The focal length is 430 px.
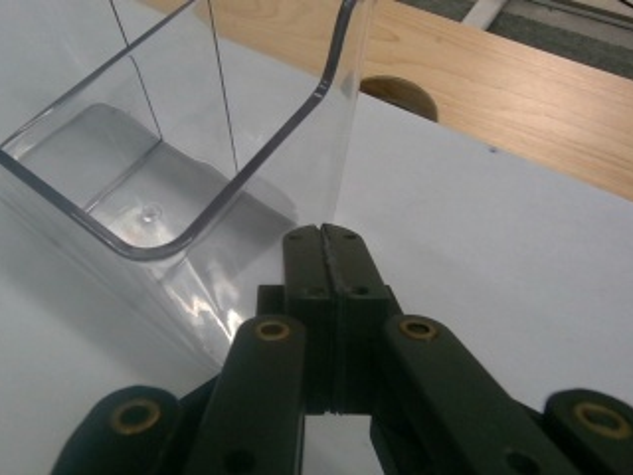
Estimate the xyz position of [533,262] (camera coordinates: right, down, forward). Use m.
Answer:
(0.077, 0.009, 0.160)

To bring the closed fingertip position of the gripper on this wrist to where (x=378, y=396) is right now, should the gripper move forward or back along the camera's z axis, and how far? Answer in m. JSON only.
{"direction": "back", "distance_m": 0.036}

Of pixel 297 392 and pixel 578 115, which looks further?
pixel 578 115

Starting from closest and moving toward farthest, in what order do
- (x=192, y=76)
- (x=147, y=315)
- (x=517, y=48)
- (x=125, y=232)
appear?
(x=147, y=315)
(x=125, y=232)
(x=192, y=76)
(x=517, y=48)

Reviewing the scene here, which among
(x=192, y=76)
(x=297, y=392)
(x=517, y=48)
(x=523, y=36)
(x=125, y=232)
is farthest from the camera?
(x=523, y=36)

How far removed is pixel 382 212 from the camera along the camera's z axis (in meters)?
0.167

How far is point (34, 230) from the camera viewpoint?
152 mm

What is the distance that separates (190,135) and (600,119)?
0.652ft

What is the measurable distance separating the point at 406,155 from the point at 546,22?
1.360m

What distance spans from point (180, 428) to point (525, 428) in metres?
0.043

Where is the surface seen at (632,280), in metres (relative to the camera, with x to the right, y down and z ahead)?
(0.109, 0.015, 0.159)

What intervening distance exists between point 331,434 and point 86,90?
18.2cm

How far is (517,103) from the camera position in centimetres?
22.5

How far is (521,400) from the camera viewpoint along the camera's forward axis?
0.137 m

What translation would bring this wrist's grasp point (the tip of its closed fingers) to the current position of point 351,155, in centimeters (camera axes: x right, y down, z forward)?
(1.5, -4.0, 6.6)

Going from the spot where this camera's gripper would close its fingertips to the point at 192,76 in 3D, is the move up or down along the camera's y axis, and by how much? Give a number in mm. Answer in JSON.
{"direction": "up", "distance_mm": 82}

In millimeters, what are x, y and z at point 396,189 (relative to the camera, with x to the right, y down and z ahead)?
(31, -19, 173)

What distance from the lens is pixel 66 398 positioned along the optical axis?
127 millimetres

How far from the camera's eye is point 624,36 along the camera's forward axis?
48.88 inches

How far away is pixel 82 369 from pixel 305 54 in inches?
7.47

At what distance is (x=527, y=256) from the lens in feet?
0.528

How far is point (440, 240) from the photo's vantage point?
0.163 metres

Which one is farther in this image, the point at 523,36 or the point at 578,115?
the point at 523,36

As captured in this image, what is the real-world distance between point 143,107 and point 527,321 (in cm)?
17.6

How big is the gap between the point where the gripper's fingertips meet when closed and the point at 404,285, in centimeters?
5.2

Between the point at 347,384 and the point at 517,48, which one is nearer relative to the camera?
the point at 347,384

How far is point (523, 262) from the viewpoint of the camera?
6.29 inches
